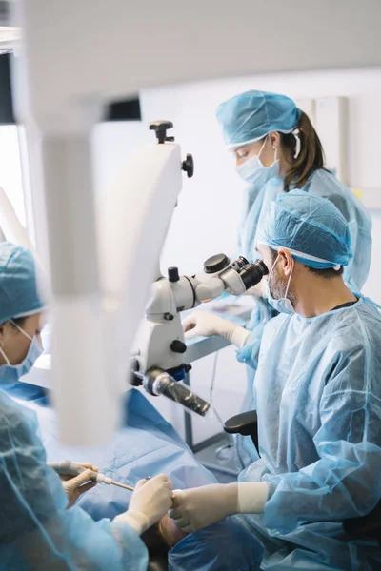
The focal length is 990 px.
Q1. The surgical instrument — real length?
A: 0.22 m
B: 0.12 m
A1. A

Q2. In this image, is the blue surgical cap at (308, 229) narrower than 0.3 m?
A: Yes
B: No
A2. A

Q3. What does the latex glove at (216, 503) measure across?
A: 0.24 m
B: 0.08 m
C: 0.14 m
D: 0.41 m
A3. B

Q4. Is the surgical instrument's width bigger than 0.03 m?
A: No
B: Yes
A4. A

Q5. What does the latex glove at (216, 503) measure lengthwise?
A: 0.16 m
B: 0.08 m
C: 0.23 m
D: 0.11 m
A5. C

